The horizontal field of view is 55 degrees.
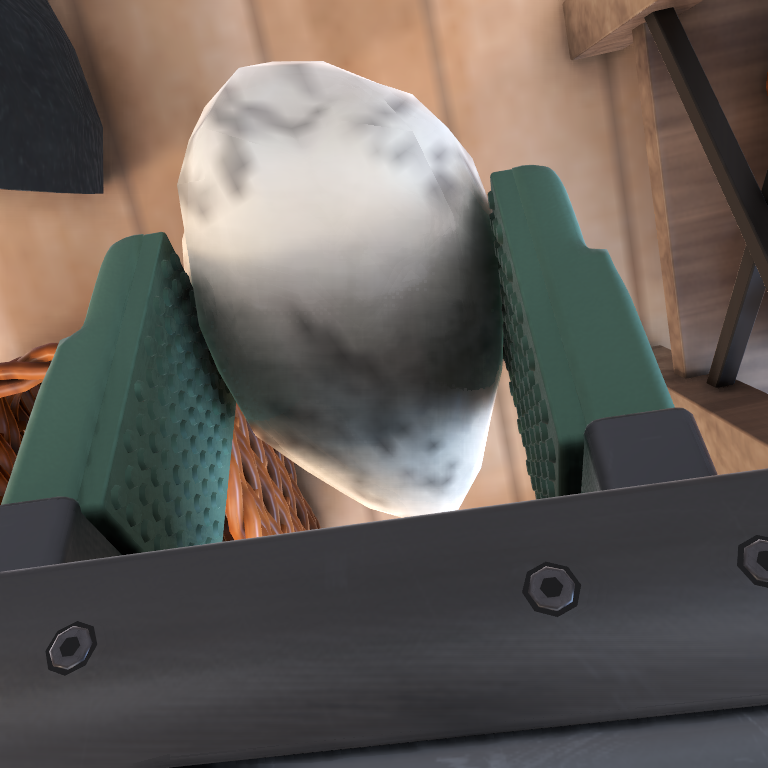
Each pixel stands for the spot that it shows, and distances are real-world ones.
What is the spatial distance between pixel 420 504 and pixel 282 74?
7.8 cm

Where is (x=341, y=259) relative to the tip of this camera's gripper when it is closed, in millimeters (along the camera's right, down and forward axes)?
(0, -1, -22)

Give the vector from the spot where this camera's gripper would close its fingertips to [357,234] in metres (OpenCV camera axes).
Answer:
(0.002, -0.005, -0.023)

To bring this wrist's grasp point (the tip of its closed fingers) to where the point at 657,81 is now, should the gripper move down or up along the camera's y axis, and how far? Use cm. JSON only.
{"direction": "up", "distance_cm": 21.3}

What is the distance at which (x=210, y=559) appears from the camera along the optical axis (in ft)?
0.228

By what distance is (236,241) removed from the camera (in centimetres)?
10.8

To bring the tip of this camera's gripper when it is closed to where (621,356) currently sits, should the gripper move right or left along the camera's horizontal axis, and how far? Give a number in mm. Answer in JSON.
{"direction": "right", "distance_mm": 34}

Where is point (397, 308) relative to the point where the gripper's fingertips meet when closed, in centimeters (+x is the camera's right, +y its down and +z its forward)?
(0.8, 0.6, -1.9)

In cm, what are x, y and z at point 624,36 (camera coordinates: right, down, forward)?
(19.5, -28.2, 59.2)

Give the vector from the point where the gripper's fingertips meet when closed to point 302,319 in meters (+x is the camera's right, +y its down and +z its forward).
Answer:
(-0.006, 0.007, -0.019)

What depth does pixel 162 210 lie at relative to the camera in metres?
0.687

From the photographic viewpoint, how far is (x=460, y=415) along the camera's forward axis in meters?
0.126

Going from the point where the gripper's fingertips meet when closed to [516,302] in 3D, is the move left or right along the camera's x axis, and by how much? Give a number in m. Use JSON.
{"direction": "right", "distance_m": 0.025}

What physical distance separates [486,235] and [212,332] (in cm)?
4.6

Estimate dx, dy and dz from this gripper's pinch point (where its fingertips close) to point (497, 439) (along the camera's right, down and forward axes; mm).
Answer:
(123, 74, 620)

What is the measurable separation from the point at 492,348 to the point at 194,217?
52 millimetres

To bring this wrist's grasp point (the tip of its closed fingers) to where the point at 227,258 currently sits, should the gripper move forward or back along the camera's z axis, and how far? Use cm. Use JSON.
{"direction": "back", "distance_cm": 2.1}

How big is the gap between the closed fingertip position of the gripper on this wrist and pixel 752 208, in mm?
400

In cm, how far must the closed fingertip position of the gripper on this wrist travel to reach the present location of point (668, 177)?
51.9

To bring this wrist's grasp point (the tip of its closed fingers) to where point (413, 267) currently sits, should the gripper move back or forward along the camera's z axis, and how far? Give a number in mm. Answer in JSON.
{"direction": "back", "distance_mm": 21}
